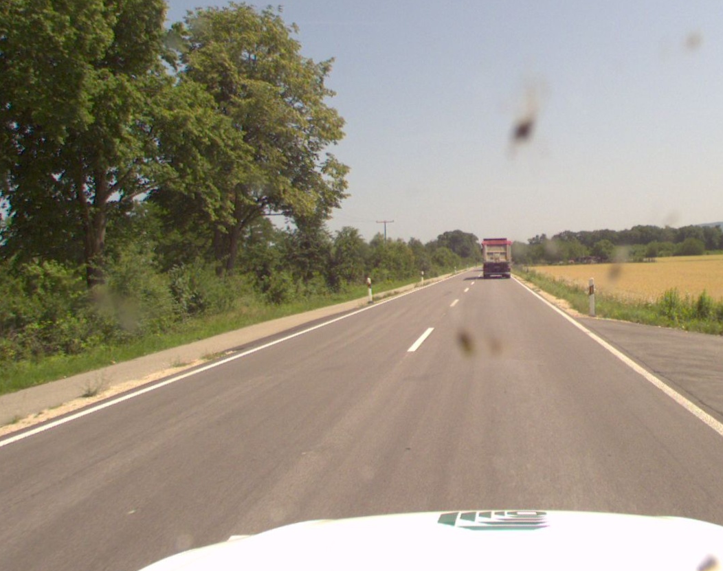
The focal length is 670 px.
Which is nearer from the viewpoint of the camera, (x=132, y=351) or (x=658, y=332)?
(x=658, y=332)

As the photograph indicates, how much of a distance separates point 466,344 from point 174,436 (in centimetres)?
657

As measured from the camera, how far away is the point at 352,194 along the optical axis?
122 ft

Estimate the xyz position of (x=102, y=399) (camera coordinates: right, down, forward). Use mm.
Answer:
(-3385, 1516, 9931)

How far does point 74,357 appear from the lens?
16.0 meters

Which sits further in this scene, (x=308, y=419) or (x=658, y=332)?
(x=658, y=332)

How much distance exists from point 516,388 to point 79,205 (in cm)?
2289

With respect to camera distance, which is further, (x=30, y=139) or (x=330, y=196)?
(x=330, y=196)

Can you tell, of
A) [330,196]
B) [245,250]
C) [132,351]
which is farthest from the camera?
[245,250]

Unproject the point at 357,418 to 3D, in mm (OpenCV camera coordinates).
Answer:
(19, 1280, 6724)

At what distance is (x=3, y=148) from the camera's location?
22.9m

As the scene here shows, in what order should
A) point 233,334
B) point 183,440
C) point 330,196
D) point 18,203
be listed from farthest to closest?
point 330,196, point 18,203, point 233,334, point 183,440

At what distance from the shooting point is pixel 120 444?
6.65m

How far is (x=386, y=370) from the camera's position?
31.8 feet

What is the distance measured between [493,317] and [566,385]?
1005 centimetres

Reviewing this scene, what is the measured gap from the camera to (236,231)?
38.4 metres

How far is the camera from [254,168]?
3357 cm

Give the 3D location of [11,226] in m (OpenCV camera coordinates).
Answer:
(-11.93, -2.11, 26.11)

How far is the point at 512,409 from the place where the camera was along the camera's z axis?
675cm

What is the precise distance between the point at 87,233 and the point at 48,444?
22284 millimetres

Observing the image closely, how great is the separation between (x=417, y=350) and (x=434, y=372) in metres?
2.46

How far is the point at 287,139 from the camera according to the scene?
3660 cm

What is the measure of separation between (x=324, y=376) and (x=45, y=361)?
7829 millimetres
